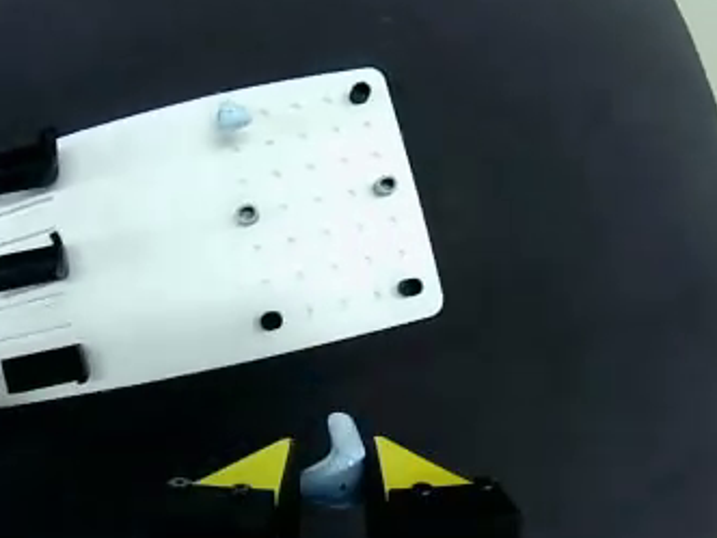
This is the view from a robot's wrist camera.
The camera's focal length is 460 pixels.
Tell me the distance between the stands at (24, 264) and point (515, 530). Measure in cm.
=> 25.9
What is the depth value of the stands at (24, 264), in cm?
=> 20.6
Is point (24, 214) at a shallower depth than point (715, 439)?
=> Yes.
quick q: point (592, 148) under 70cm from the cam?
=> Yes.
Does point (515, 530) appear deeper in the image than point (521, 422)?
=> No.
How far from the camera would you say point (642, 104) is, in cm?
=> 32.0
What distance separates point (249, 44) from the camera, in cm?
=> 26.5
